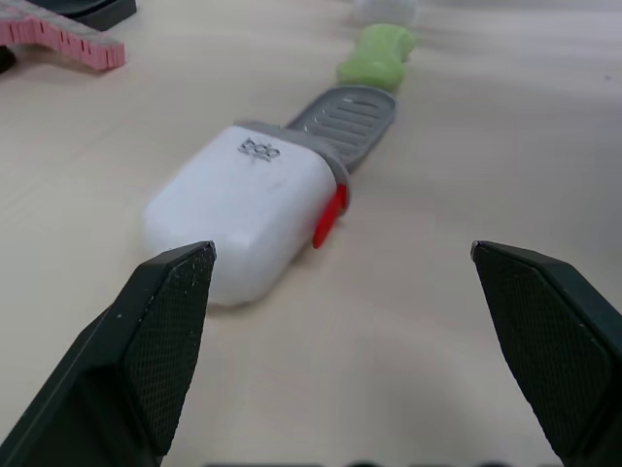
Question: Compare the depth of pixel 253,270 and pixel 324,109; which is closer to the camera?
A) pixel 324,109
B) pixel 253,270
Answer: B

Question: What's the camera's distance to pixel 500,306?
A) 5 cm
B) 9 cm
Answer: B

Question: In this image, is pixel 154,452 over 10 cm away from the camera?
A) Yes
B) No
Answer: B

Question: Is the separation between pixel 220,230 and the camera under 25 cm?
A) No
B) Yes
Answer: B

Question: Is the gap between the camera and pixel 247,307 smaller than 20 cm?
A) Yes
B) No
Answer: A

